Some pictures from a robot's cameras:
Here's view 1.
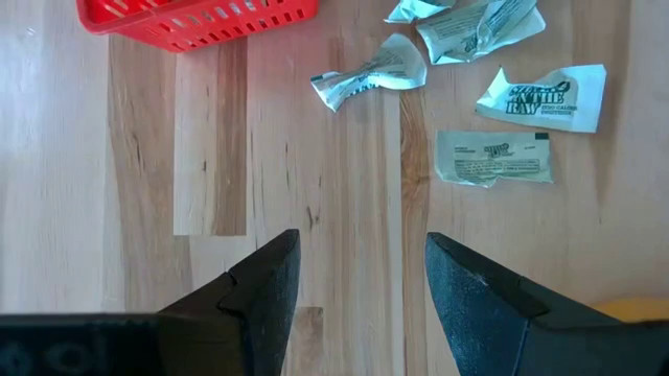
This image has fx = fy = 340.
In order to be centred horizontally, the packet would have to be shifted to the left.
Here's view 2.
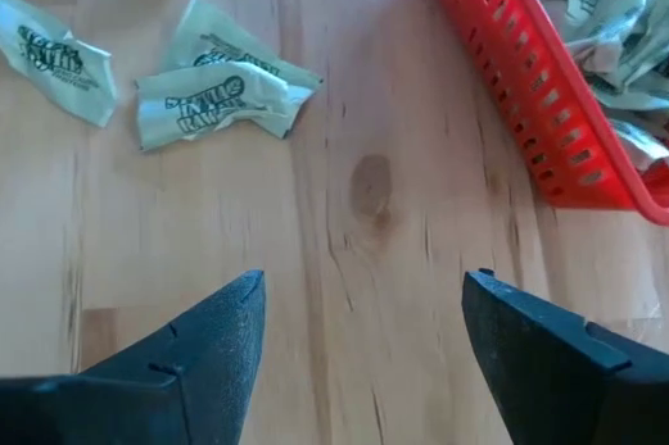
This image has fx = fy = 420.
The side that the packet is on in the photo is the left.
